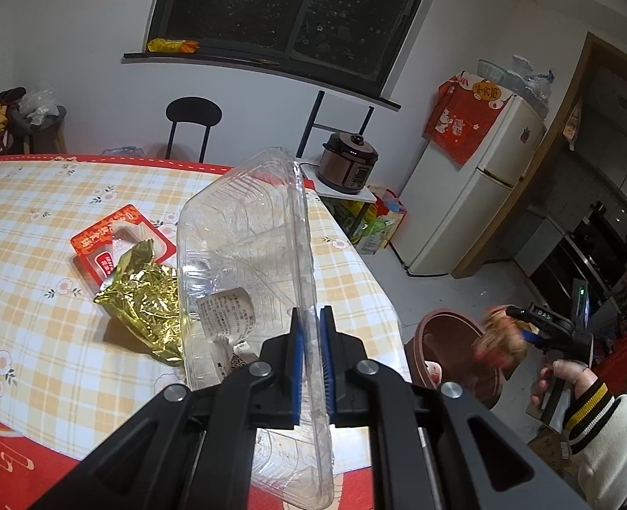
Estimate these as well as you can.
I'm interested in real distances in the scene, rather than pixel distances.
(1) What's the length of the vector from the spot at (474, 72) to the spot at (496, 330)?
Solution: roughly 191 cm
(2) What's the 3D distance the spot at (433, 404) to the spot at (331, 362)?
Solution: approx 4 cm
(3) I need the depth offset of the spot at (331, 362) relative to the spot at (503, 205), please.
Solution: Around -144 cm, I think.
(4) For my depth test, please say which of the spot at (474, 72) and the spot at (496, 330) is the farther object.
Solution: The spot at (474, 72) is further away.
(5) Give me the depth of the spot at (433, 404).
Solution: Approximately 7 cm.
